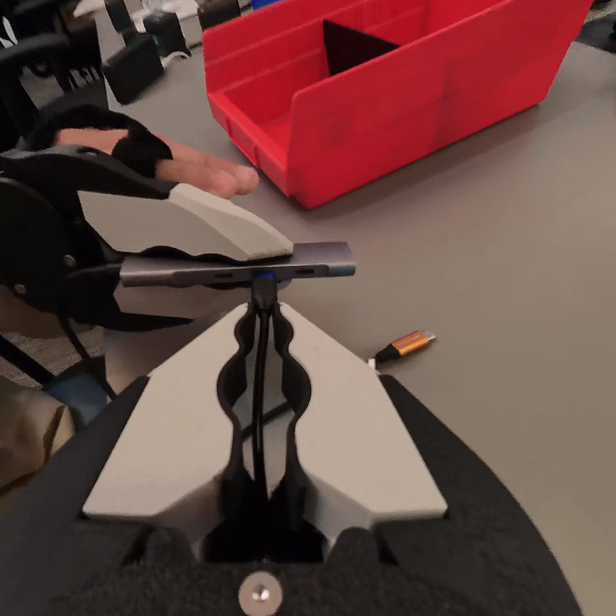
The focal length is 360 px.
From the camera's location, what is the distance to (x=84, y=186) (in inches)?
5.75

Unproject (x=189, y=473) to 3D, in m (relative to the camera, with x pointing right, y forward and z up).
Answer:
(-0.023, 0.065, -0.032)

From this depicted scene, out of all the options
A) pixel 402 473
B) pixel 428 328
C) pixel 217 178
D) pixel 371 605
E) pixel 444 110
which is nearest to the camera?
pixel 371 605

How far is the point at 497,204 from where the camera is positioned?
0.326 m

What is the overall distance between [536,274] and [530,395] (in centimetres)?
9.6

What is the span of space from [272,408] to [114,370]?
0.129 metres

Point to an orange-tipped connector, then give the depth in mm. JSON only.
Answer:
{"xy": [404, 343], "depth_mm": 238}

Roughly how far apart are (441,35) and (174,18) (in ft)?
2.141

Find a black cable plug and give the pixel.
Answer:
(263, 286)

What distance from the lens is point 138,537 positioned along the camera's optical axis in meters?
0.054

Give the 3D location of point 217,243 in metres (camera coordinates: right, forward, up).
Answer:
(-0.040, 0.155, 0.026)

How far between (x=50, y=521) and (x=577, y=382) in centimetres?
25.4

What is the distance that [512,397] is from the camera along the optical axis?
0.217 metres

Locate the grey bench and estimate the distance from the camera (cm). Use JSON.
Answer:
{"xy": [538, 331], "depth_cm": 24.4}

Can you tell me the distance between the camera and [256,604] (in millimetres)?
48

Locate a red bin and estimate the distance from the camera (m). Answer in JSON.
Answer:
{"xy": [374, 110], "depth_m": 0.309}

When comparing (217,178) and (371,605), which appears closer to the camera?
(371,605)

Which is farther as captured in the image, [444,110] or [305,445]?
[444,110]

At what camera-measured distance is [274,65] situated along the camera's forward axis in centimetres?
44.0

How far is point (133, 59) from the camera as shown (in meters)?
0.621

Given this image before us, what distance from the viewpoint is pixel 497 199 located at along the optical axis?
330 millimetres
